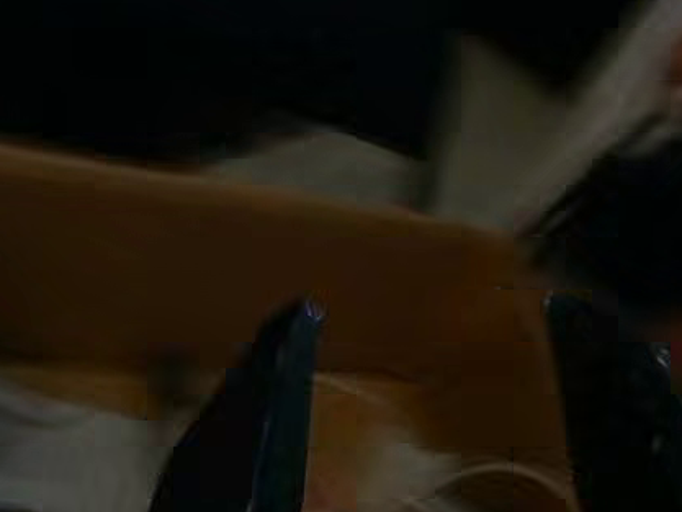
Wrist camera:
Can you tell how far the spot at <565, 327> is from the camera (cm)?
10.1 cm
does the camera sit more than 6 cm from the spot at <568, 298>
True or false?
True
How far away does the spot at <170, 486> sit from the point where this was shot (cm)?
7.6 cm
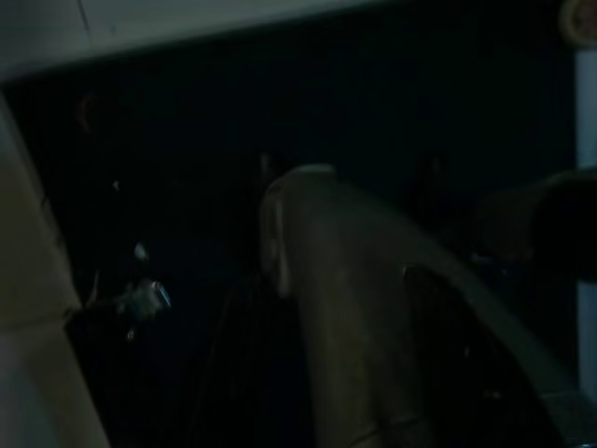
Can you tell how far the spot at <49, 229> is from the camera (cm)?
61.3 cm
does the camera sit more than 23 cm from the spot at <106, 81>
True or false?
True
How far away does the spot at <530, 252> sit from the point where this was shot (cm)?
36.4 cm
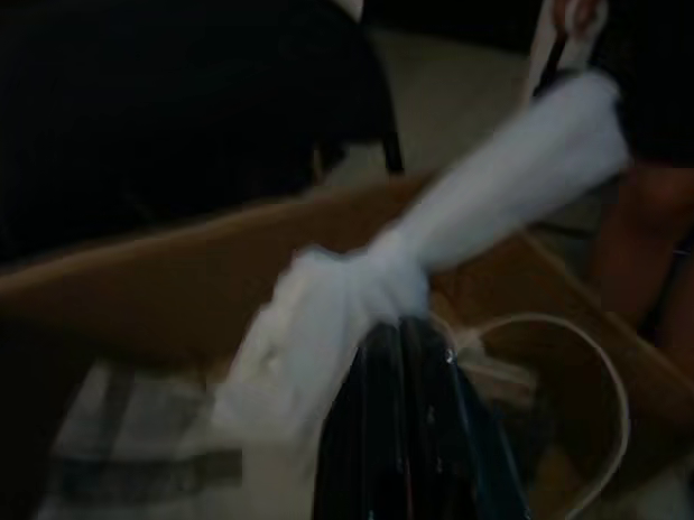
Can you tell how far the spot at <432, 256> is from the camera (cm)?
11.6 cm
does the camera sit more than 5 cm from the spot at <486, 200>
True or false?
True
How far away does the spot at <426, 314> sit from the point where this was shot (cm)?
11.0 cm
